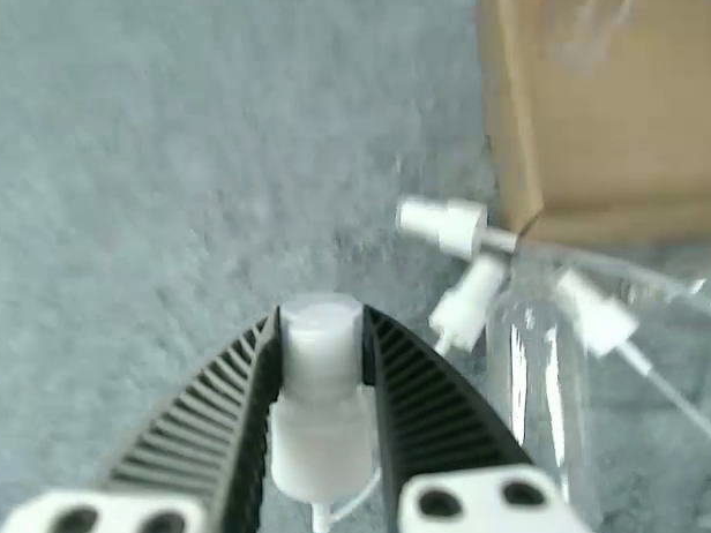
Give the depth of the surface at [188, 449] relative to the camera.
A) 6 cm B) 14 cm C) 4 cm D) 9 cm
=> D
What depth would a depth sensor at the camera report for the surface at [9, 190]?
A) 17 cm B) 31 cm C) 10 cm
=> B
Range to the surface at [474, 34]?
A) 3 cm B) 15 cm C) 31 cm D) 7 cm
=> C
